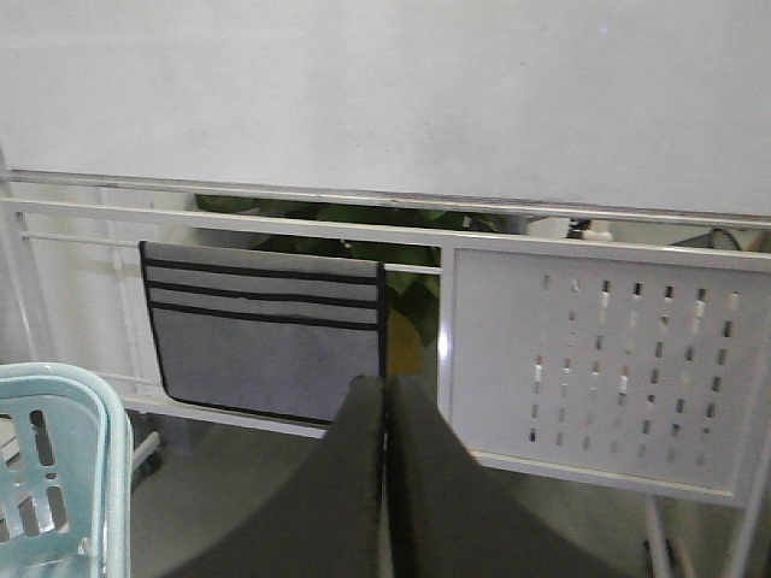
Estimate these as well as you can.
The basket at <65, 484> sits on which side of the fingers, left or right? Left
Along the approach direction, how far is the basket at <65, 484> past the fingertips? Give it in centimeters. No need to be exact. Around 21 cm
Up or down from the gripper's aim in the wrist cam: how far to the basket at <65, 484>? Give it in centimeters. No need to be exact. Down by 20 cm
